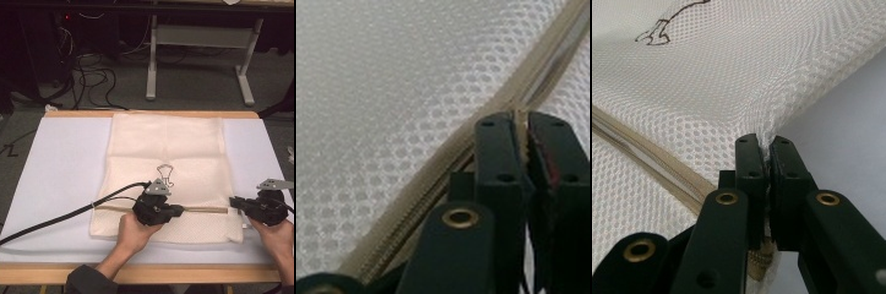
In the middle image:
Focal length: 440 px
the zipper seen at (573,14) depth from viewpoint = 178 millimeters.
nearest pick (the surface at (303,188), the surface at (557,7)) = The surface at (303,188).
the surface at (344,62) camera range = 168 millimeters.
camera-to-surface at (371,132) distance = 124 millimeters.
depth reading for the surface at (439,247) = 65 millimeters.
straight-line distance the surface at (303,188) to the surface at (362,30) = 90 millimeters.
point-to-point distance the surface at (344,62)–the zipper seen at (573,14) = 96 millimeters.
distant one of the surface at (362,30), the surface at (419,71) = The surface at (362,30).
